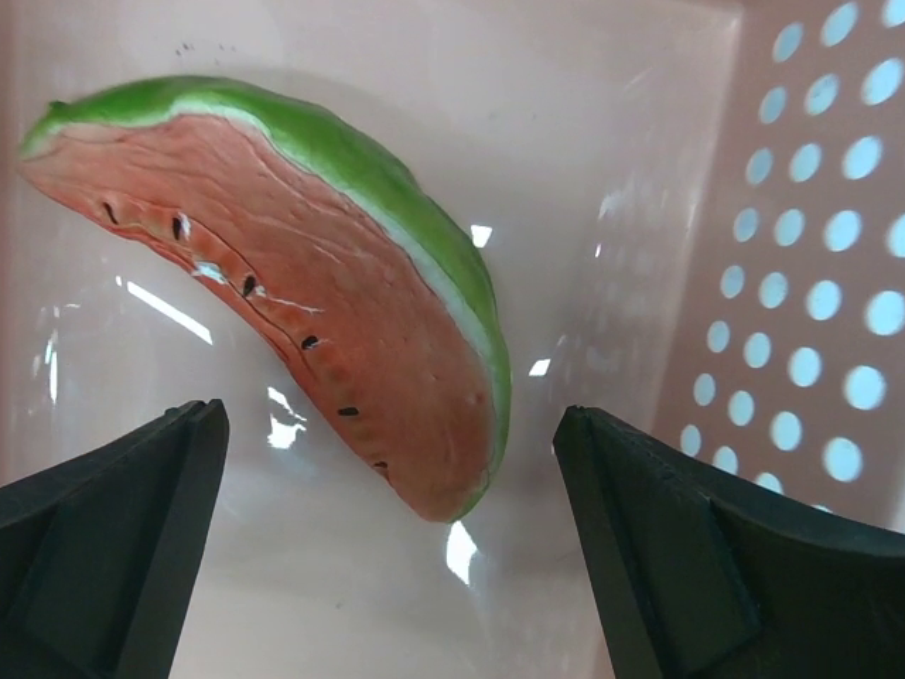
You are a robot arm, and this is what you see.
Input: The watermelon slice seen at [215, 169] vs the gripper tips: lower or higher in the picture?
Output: higher
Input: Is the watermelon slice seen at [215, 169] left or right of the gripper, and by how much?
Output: 1.5 inches left
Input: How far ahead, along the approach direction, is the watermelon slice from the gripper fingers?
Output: 1.2 inches
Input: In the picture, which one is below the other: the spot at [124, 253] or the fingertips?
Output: the fingertips
